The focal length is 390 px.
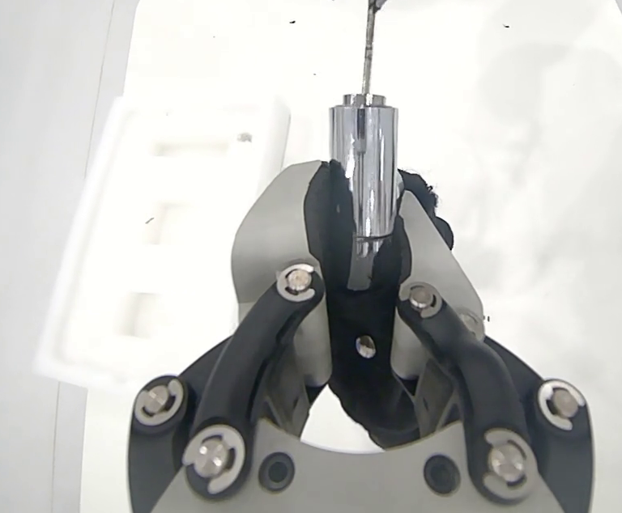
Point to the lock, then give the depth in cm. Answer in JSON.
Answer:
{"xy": [366, 170], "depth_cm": 10.2}

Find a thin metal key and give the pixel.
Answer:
[369, 31]

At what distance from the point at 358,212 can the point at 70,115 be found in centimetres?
162.2

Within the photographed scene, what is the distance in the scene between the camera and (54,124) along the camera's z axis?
1.407 m

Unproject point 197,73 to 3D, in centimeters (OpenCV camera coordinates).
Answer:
(-14.6, -23.2, 48.4)

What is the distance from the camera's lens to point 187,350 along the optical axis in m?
0.364

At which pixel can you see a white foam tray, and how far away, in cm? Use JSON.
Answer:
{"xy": [134, 218], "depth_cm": 41.9}

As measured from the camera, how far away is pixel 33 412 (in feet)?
3.868

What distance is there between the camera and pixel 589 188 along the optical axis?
316 millimetres

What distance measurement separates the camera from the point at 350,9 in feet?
1.430

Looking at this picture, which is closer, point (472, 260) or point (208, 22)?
point (472, 260)

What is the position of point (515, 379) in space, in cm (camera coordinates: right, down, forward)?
(4.2, 2.5, 7.8)

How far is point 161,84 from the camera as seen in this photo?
49.6 cm

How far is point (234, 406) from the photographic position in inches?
2.88

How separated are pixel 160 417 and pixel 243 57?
0.482 m

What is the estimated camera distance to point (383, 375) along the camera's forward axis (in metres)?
0.114

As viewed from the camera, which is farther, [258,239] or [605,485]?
[605,485]

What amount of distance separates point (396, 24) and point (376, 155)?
40.2 centimetres

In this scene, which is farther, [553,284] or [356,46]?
[356,46]

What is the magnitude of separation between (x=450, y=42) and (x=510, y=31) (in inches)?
2.61
